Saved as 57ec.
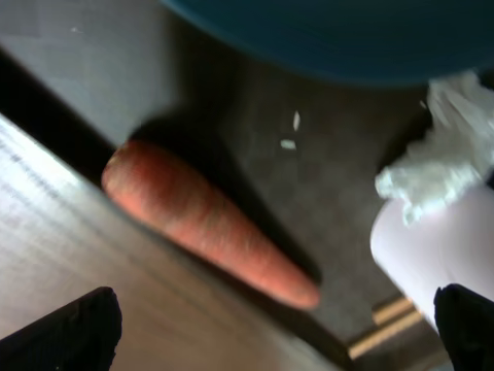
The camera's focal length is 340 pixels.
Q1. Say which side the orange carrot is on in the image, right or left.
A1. Left

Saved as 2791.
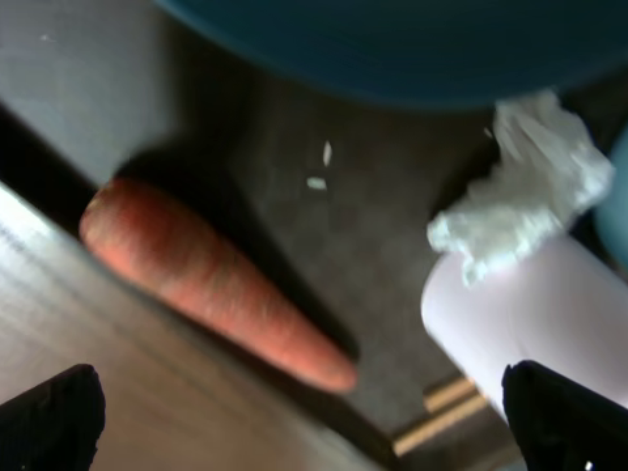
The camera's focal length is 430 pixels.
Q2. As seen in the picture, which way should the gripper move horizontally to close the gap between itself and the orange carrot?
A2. Left

